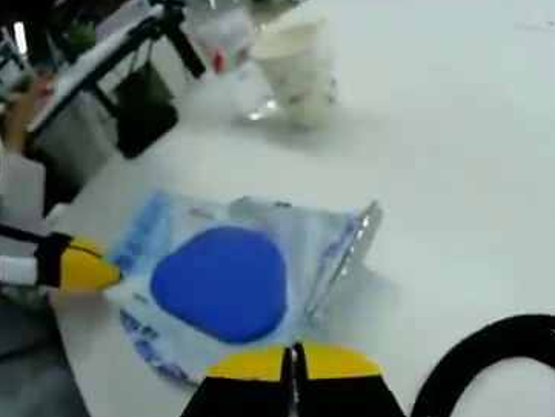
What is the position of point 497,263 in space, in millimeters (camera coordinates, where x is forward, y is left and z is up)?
(144, -117, -31)

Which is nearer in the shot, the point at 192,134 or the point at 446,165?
the point at 446,165

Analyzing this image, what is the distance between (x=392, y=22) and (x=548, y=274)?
1.274 ft

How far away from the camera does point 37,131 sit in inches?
13.27

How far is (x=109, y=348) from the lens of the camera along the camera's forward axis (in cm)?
22.0

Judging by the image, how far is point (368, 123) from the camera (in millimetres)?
261

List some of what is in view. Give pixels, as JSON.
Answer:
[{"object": "black cable", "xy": [528, 406]}]

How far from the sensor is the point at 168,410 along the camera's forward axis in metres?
0.17

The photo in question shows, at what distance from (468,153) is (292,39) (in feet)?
0.58

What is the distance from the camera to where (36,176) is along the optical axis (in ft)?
0.76

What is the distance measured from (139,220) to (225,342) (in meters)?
0.13

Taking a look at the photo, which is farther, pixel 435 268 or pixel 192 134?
pixel 192 134

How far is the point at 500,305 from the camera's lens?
13.1 centimetres

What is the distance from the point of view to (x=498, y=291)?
0.445 feet

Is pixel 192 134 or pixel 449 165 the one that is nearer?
pixel 449 165

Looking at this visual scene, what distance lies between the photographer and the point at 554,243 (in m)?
0.13

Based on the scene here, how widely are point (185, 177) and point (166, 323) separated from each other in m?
0.18

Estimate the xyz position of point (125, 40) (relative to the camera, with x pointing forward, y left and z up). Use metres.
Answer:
(0.377, 0.214, 0.233)
